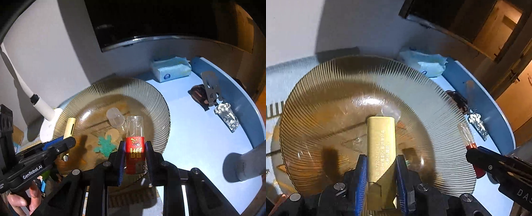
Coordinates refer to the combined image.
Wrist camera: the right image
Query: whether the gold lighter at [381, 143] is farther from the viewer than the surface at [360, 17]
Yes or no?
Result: no
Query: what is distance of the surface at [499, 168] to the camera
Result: 4.4 inches
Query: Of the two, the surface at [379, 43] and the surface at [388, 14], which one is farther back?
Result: the surface at [379, 43]
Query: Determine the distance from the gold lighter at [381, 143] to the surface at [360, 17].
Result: 10.2 inches
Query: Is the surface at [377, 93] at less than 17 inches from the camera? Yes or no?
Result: yes
